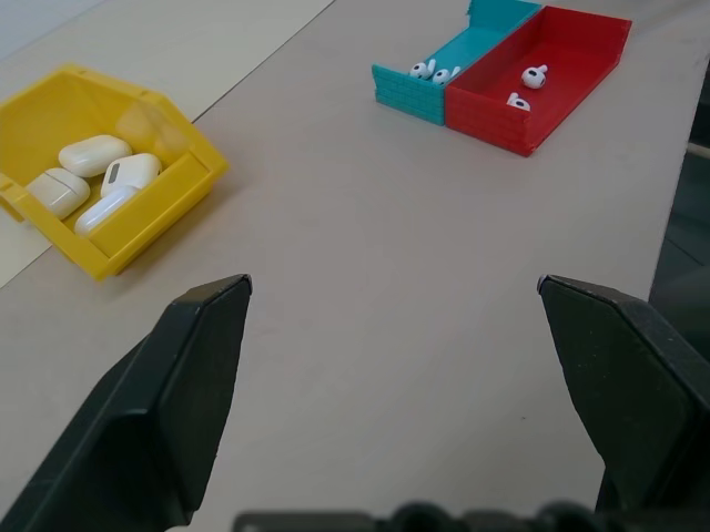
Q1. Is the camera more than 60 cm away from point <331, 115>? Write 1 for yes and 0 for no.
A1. 0

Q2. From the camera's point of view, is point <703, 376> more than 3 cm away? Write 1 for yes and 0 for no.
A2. 1

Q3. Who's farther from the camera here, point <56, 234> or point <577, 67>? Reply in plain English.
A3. Farther: point <577, 67>

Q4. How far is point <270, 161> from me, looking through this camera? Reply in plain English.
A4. I'd say 34.6 cm.

